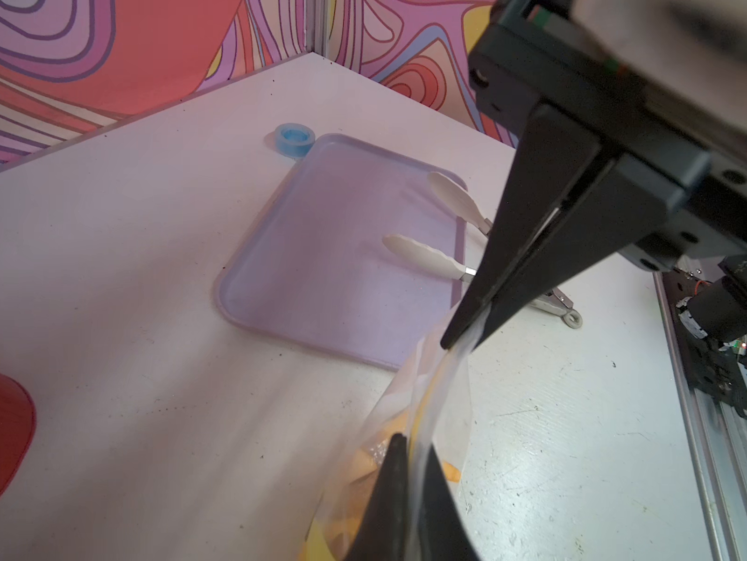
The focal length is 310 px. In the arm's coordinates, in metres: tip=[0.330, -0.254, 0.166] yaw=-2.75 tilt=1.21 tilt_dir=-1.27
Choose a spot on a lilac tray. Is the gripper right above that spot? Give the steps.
Lilac tray: at (315, 285)
Spot straight below the gripper: (350, 519)
Error right in the image: about -0.056 m
Error up in the image: about 0.174 m
Image right, in the arm's axes = (cos(yaw), sin(yaw)) = (cos(-2.75), sin(-2.75)) = (-0.924, -0.382)
Image up, in the arm's axes = (-sin(yaw), cos(yaw)) = (0.382, -0.924)
Move = error right * image right + error up * image up = -0.056 * (-0.924, -0.382) + 0.174 * (0.382, -0.924) = (0.118, -0.139) m
Target = tip + move = (0.330, -0.254) + (0.118, -0.139) = (0.448, -0.393) m
Distance to move = sqrt(0.118^2 + (-0.139)^2) = 0.182 m
Lined up (within 0.02 m)? 0.182 >= 0.02, so no
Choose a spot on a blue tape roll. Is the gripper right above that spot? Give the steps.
Blue tape roll: at (296, 139)
Spot straight below the gripper: (350, 519)
Error right in the image: about -0.124 m
Error up in the image: about 0.395 m
Image right, in the arm's axes = (cos(yaw), sin(yaw)) = (cos(-2.75), sin(-2.75)) = (-0.924, -0.382)
Image up, in the arm's axes = (-sin(yaw), cos(yaw)) = (0.382, -0.924)
Move = error right * image right + error up * image up = -0.124 * (-0.924, -0.382) + 0.395 * (0.382, -0.924) = (0.265, -0.318) m
Target = tip + move = (0.330, -0.254) + (0.265, -0.318) = (0.595, -0.572) m
Distance to move = sqrt(0.265^2 + (-0.318)^2) = 0.414 m
Lined up (within 0.02 m)? 0.414 >= 0.02, so no
